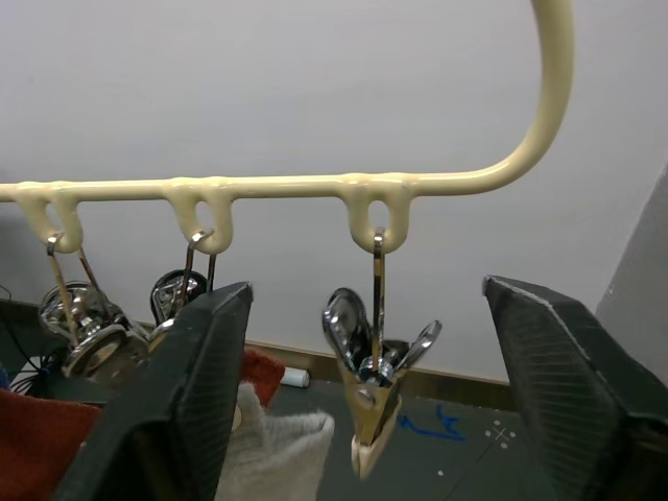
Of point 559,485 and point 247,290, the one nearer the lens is point 559,485.
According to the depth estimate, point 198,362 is 7 cm from the camera.
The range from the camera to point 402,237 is 14 cm.
